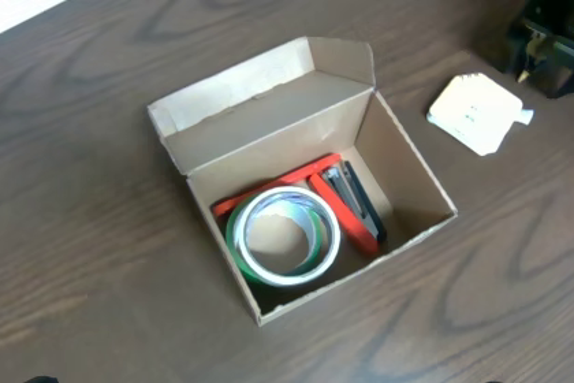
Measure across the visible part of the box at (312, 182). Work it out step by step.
Real span ≈ 26.3 cm
Endpoints: (248, 60), (360, 272)
Span in pixels = √((360 - 248)² + (272 - 60)²) = 240 px
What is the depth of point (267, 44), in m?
0.54
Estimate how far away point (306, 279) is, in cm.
37.7
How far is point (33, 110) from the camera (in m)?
0.52
